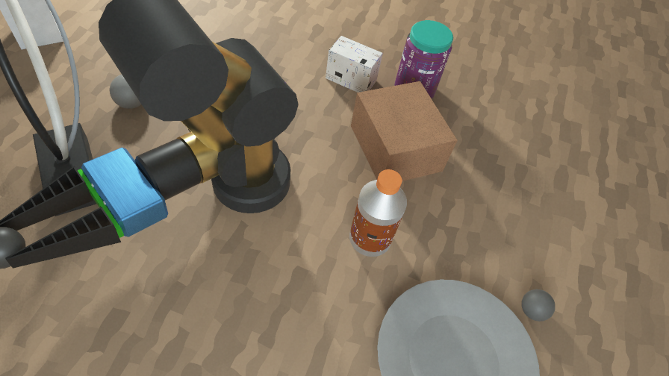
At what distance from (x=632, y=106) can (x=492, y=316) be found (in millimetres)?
583

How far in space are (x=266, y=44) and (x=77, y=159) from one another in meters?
0.419

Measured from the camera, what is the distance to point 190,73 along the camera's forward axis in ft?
1.499

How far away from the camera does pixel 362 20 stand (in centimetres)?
101.8

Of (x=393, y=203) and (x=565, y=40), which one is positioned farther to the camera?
(x=565, y=40)

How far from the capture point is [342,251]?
70.0 centimetres

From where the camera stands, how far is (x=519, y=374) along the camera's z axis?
61.2cm

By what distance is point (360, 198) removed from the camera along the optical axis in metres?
0.629

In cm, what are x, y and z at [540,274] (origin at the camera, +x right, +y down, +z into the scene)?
(30.5, 12.8, 71.2)

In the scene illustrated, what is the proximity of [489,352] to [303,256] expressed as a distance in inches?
11.06

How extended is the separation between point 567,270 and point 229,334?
498 millimetres

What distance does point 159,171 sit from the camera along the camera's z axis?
0.601m

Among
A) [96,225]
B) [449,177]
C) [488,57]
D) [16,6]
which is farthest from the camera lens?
[488,57]

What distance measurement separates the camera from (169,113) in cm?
47.8

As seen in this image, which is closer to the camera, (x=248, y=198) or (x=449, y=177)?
(x=248, y=198)

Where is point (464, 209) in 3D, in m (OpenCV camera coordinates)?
(0.207, 0.034, 0.766)

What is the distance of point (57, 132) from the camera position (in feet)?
2.168
